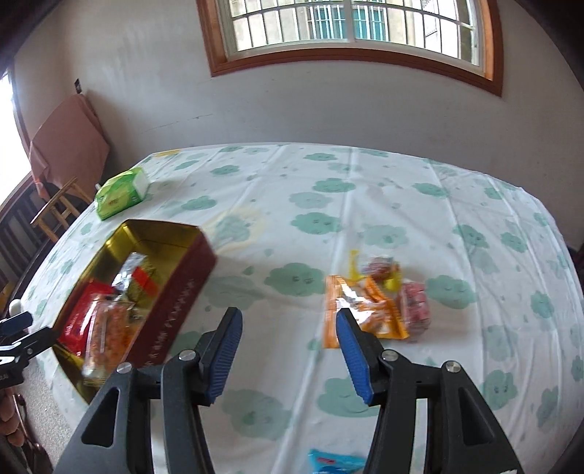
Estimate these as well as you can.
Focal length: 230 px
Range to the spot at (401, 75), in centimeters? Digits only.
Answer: 67
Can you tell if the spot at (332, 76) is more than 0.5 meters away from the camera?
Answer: yes
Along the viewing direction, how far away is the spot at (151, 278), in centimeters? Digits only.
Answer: 26
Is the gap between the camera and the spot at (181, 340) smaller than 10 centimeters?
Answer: no
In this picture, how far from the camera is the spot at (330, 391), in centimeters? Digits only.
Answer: 16
